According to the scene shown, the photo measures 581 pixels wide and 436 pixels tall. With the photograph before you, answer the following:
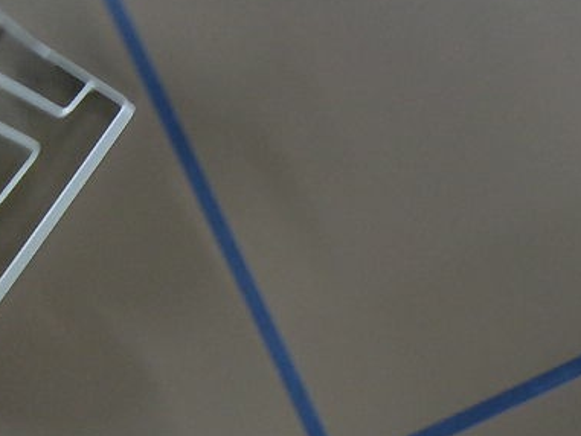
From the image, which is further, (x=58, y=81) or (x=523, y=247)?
(x=58, y=81)

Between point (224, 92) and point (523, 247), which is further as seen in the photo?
point (224, 92)

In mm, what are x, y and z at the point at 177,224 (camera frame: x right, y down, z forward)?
(-62, 4, 400)

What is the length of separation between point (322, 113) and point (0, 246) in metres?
0.190

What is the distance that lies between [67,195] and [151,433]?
0.137m

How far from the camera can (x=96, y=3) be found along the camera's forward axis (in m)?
0.425

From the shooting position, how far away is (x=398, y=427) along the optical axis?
14.61 inches

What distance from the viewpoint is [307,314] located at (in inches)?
15.16

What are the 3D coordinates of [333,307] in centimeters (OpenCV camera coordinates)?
(2.3, 4.8, 38.4)

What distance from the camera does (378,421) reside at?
14.68 inches

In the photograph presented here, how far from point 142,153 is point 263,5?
10.9 centimetres

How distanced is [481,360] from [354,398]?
71mm

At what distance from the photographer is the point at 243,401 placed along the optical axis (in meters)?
0.382

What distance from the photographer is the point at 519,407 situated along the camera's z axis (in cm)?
36.5

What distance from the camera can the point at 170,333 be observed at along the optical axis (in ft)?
1.286

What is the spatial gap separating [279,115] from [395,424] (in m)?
0.181

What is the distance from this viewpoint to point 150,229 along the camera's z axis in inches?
15.80

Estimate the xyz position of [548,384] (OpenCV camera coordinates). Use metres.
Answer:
(0.137, 0.089, 0.365)

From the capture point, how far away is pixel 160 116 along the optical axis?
1.346 ft

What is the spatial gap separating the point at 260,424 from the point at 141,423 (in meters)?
0.063
